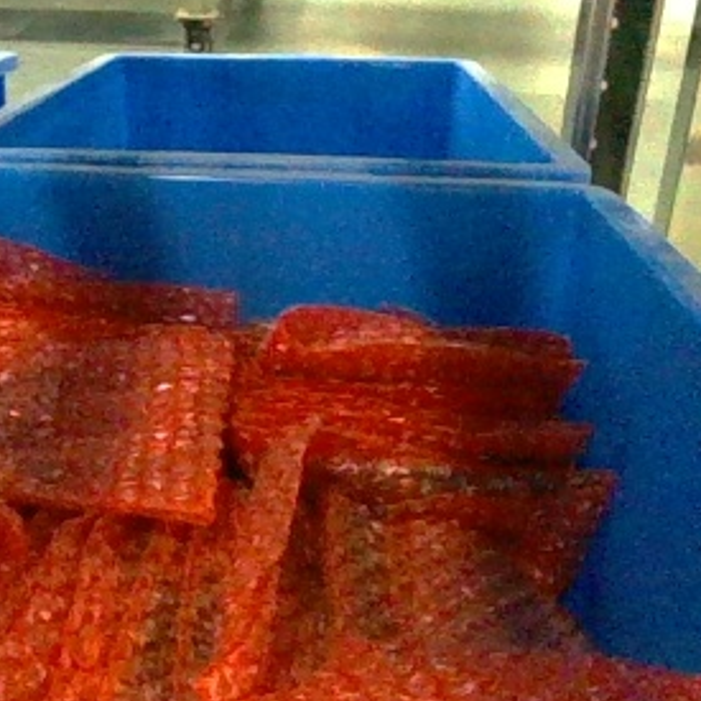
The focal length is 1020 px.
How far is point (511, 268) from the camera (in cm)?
51.4
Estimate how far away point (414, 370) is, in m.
0.429
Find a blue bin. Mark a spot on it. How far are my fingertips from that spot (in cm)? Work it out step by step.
Where the fingertips would meet: at (366, 579), depth: about 10.1 cm
Blue bin: at (187, 110), depth: about 95.9 cm
Ahead = object depth - fingertip depth = 95.9 - 10.1 = 85.8 cm
Right of the fingertips: about -9.3 cm
Down from the fingertips: about -24.7 cm
Straight-line distance = sqrt(ahead^2 + right^2 + down^2) = sqrt(85.8^2 + (-9.3)^2 + (-24.7)^2) = 89.8 cm
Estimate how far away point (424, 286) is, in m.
0.522
